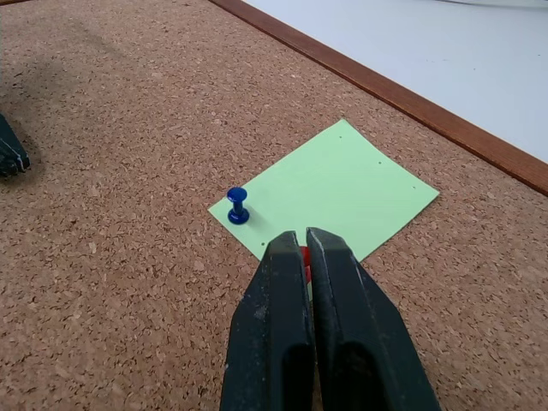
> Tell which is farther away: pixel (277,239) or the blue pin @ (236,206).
My answer is the blue pin @ (236,206).
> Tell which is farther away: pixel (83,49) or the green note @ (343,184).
My answer is pixel (83,49).
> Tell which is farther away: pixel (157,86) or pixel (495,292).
My answer is pixel (157,86).
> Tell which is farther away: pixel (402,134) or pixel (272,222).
My answer is pixel (402,134).
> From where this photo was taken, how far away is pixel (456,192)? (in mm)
I'd estimate 135 millimeters.
